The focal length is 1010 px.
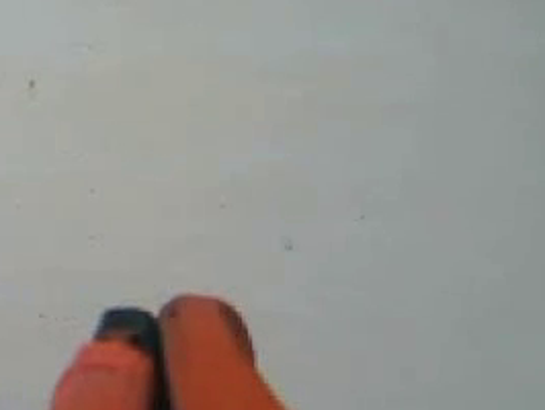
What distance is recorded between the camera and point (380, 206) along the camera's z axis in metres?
0.451

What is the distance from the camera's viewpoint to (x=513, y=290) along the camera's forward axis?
41.3 cm

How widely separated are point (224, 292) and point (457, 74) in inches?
8.34

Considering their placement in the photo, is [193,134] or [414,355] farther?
[193,134]

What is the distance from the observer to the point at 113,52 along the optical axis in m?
0.552

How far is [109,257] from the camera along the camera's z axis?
1.358 ft

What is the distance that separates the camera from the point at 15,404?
1.149 ft

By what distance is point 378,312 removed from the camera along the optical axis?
399 millimetres

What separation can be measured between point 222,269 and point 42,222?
82mm

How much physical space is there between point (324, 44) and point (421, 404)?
0.259 meters

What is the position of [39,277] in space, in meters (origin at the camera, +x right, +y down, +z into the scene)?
(-0.093, 0.029, 0.401)

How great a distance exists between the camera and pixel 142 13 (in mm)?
592

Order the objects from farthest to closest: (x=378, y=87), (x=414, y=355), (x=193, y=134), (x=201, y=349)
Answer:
(x=378, y=87)
(x=193, y=134)
(x=414, y=355)
(x=201, y=349)

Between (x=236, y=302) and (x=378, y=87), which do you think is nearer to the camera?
(x=236, y=302)

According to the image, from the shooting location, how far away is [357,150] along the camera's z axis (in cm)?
48.4

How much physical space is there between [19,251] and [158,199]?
67 millimetres

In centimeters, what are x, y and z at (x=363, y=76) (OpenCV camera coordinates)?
(4.8, -6.8, 54.0)

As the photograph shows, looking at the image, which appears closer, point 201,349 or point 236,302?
point 201,349

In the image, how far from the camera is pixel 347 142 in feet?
1.608

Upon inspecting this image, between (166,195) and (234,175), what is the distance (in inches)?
1.34

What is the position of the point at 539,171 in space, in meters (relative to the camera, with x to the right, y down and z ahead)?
(0.120, -0.016, 0.477)

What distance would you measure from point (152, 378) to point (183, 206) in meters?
0.345

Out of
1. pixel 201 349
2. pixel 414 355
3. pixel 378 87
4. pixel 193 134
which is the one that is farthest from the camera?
pixel 378 87
